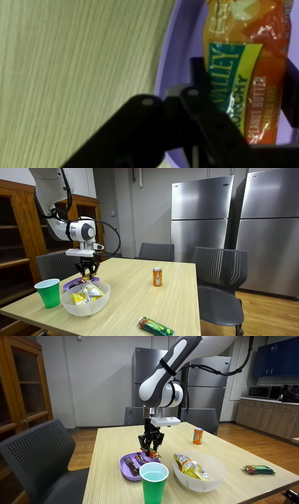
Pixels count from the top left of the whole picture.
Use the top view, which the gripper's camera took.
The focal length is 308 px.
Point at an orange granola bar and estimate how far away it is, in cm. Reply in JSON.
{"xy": [244, 21], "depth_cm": 14.0}
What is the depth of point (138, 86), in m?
0.232
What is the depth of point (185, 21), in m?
0.213
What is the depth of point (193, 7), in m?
0.214
